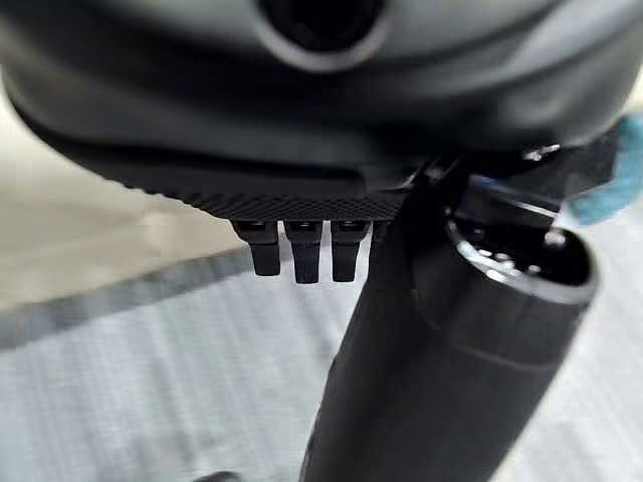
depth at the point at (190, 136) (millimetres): 55
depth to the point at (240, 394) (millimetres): 556
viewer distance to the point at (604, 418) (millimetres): 723
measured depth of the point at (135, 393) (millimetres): 519
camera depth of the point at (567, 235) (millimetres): 61
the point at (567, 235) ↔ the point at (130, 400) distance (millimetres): 653
